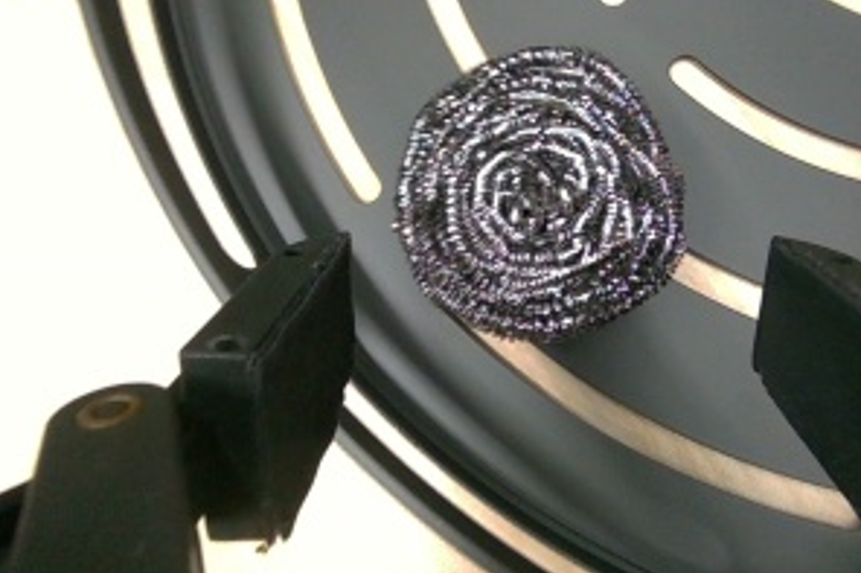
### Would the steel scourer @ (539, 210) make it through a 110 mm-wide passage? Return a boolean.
True

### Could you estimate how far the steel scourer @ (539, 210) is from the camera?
0.119 m.

